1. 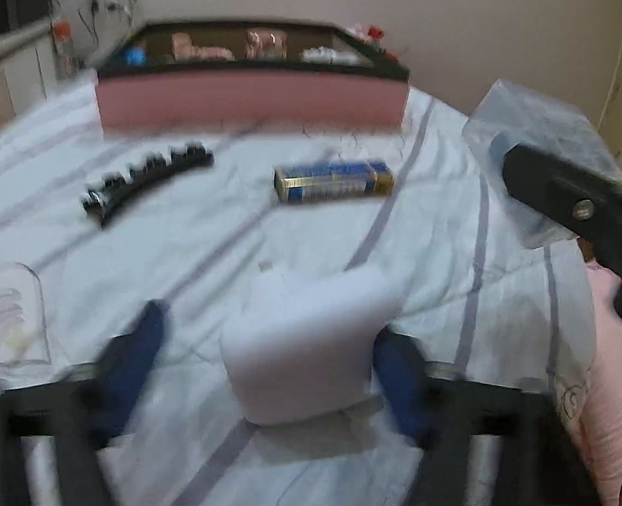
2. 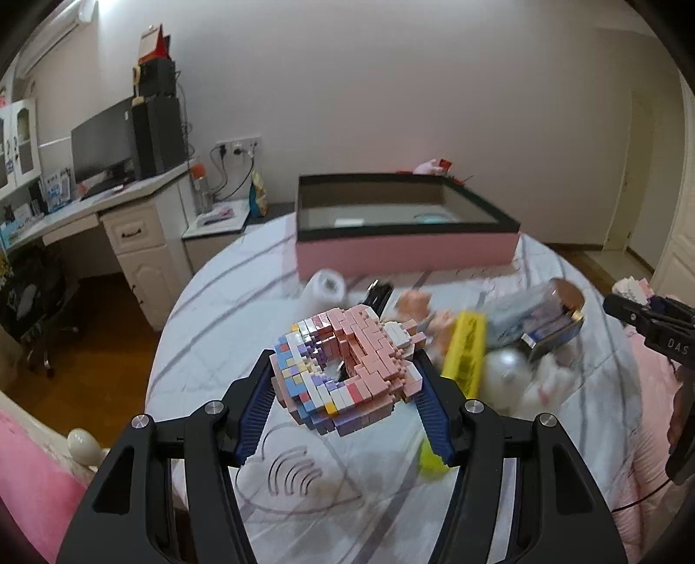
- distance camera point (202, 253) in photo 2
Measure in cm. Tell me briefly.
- 109 cm or so.
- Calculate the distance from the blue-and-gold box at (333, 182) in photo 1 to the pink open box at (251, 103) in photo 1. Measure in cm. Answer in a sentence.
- It comes to 11 cm.
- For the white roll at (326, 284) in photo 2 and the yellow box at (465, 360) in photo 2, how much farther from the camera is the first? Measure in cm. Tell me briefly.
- 5 cm.
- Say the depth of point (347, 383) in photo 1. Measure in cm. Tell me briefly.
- Around 11 cm.
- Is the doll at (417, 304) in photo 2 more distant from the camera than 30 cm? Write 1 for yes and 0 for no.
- 0
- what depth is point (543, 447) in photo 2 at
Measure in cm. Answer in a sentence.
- I'd estimate 5 cm.
